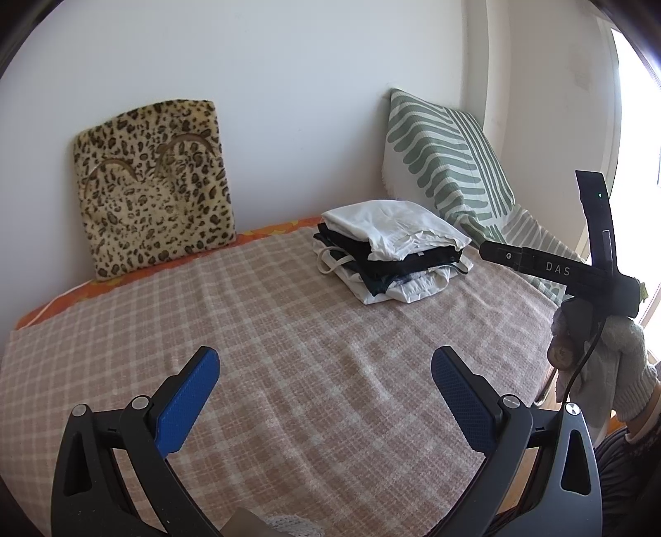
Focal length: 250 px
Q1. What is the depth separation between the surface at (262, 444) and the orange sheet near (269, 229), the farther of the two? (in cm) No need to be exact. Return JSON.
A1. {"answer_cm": 41}

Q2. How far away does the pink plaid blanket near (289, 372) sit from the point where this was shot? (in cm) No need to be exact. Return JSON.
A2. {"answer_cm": 29}

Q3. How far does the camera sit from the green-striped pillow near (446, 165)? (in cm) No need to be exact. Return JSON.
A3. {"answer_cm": 67}

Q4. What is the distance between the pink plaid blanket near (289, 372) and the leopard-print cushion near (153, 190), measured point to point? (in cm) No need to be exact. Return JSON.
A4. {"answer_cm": 47}

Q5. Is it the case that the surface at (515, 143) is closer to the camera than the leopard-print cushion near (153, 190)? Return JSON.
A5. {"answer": false}

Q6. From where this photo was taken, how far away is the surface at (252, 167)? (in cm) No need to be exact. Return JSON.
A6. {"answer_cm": 60}

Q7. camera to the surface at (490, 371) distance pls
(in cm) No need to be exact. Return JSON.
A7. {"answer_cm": 29}

